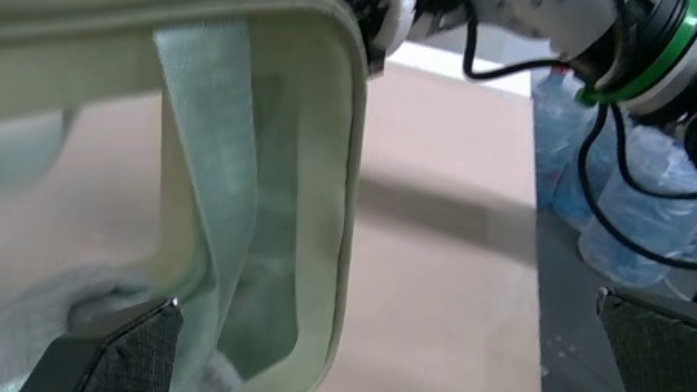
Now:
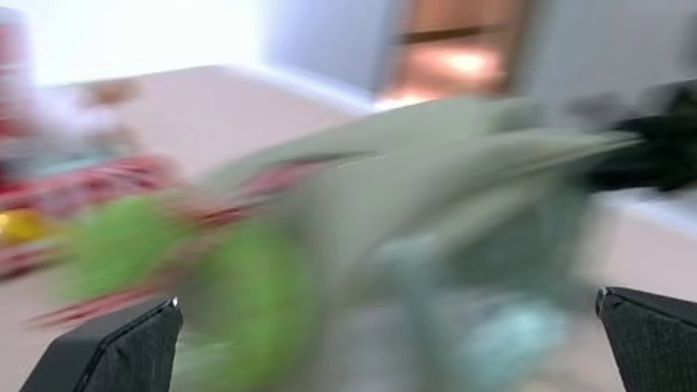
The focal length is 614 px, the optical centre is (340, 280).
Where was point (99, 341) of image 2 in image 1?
on the gripper
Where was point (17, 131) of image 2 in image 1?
out of view
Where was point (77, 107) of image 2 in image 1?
out of view
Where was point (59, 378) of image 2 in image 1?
on the gripper
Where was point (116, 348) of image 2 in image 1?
on the gripper
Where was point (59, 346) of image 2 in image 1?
on the gripper
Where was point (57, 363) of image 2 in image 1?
on the gripper
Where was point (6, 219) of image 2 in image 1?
out of view
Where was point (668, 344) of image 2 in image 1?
on the gripper
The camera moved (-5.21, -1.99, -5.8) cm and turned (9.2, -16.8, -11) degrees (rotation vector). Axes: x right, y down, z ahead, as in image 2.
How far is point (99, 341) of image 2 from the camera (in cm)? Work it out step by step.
In image 1: it moves with the camera, so can't triangulate
Estimated depth ≈ 7.7 cm
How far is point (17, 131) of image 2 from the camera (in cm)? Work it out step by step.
In image 1: out of view, so can't triangulate
Estimated depth ≈ 42.7 cm
